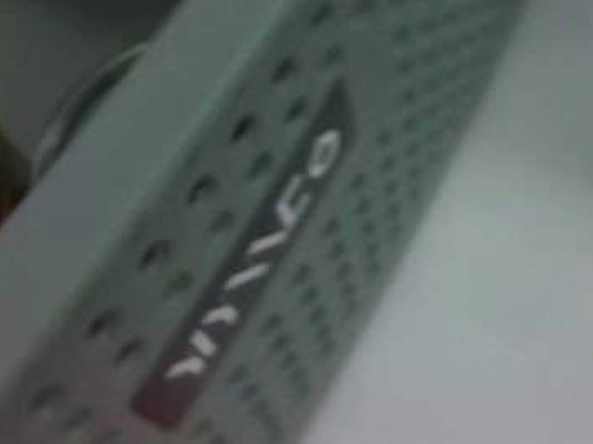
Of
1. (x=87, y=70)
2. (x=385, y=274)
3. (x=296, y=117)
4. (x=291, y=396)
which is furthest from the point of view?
(x=87, y=70)

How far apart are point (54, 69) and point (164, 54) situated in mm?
202

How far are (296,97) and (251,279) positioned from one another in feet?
0.102

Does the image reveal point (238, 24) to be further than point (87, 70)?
No

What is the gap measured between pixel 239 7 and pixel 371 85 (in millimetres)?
67

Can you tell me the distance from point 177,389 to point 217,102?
0.049 meters

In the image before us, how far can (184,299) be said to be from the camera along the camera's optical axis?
0.137 meters

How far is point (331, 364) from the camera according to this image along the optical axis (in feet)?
0.732

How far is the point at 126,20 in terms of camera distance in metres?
0.301

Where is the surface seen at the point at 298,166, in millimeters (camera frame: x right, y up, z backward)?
(0, 8, -153)

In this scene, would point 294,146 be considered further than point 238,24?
Yes

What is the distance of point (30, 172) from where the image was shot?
0.851ft

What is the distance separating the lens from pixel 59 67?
297mm

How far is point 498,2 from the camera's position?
239 mm

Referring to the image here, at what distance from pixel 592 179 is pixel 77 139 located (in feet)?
0.627

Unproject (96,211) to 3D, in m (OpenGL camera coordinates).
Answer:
(-0.019, 0.001, -0.098)

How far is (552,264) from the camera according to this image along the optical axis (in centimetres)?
25.6

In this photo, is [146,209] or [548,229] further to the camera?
[548,229]

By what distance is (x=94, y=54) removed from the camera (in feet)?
0.976

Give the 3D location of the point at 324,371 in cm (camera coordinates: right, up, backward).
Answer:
(0.6, -3.2, -21.9)

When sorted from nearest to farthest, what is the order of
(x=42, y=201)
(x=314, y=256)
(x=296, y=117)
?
(x=42, y=201) → (x=296, y=117) → (x=314, y=256)

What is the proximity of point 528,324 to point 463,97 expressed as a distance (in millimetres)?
59

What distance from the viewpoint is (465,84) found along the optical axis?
0.237 m
